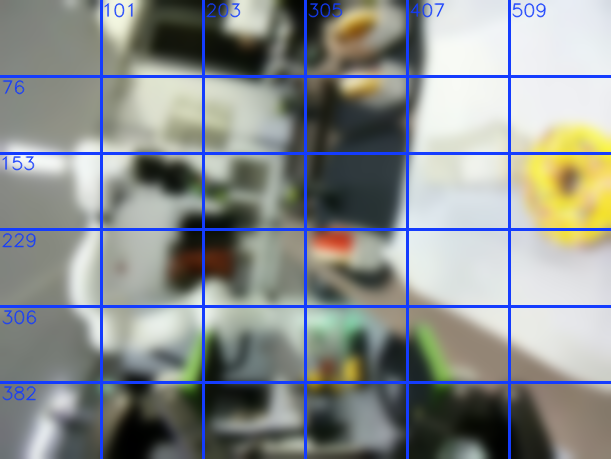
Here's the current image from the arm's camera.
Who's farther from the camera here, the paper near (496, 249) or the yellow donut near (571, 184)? paper
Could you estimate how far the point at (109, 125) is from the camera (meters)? 3.62
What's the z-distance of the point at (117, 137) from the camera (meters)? 3.73
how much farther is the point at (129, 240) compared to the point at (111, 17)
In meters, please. 1.15
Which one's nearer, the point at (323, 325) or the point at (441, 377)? point at (441, 377)
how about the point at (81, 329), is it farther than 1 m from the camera yes
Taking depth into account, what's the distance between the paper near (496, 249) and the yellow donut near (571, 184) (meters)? 0.11
